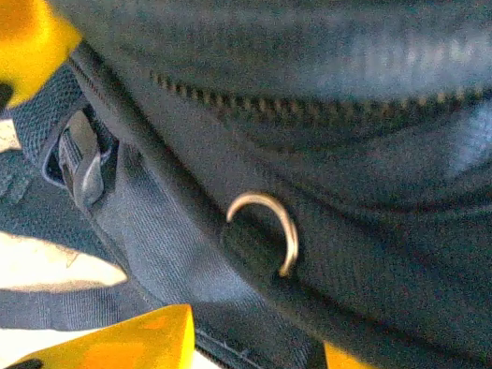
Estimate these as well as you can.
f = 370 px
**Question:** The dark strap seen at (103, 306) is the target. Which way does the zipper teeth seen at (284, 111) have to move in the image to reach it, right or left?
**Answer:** Left

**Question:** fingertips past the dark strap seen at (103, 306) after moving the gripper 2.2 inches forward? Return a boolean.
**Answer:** False

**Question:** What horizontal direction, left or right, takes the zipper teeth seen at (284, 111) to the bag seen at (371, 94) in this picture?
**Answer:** Right

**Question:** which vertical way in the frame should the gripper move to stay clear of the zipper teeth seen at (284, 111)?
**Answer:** Down

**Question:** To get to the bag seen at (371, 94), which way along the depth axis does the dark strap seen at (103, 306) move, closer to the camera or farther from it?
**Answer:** Closer

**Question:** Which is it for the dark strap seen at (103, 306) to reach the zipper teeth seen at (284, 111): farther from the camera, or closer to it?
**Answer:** Closer

